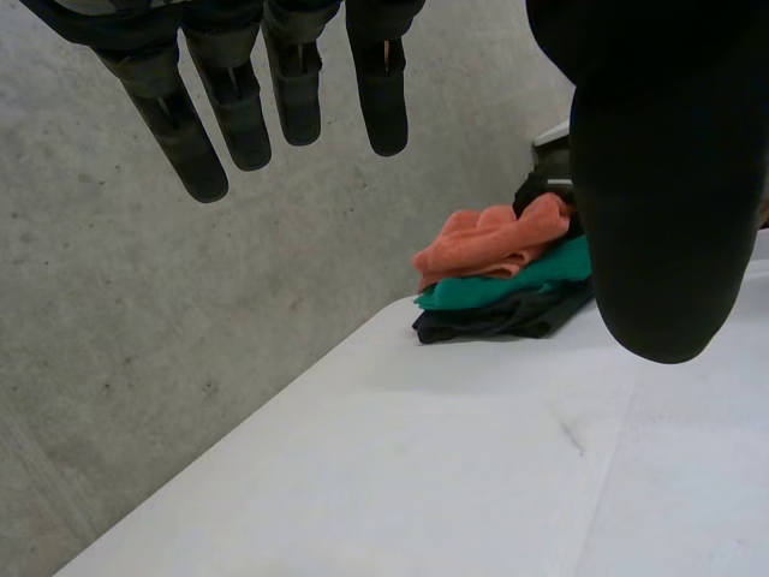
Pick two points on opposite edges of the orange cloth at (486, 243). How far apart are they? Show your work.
Real span ≈ 20.7 cm
Endpoints: (414, 258), (567, 227)
Span in the image = sqrt((567 - 414)^2 + (258 - 227)^2) = 156 px
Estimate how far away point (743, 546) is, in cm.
24.8
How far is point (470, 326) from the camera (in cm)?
61.5
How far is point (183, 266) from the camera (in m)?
0.689
